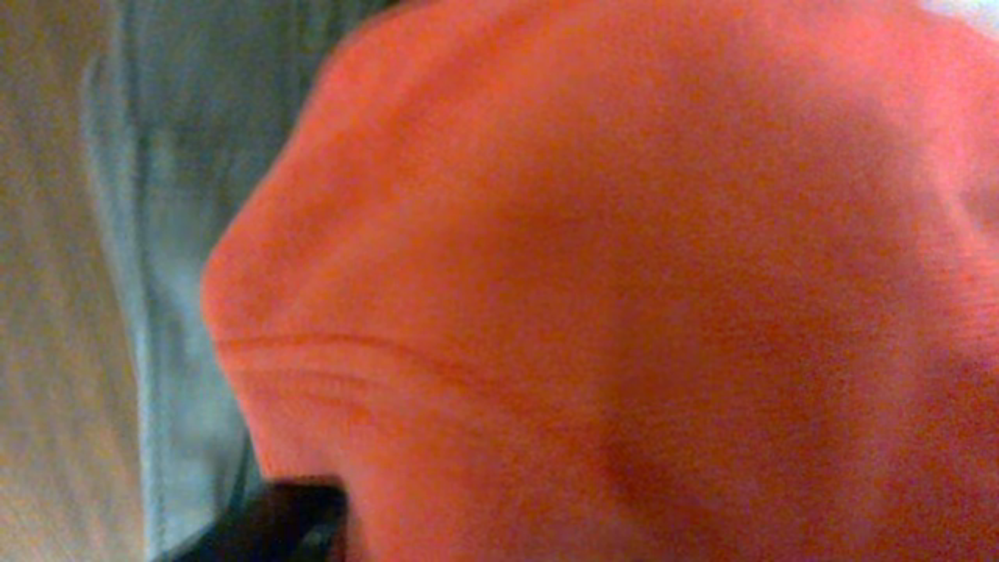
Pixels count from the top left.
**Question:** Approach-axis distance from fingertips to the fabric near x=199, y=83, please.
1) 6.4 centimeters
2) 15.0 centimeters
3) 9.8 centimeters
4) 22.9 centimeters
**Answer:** 1) 6.4 centimeters

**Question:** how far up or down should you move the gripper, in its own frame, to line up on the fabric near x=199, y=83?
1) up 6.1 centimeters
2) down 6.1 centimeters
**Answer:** 1) up 6.1 centimeters

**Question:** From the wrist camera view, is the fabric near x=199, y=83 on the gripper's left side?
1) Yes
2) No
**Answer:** 1) Yes

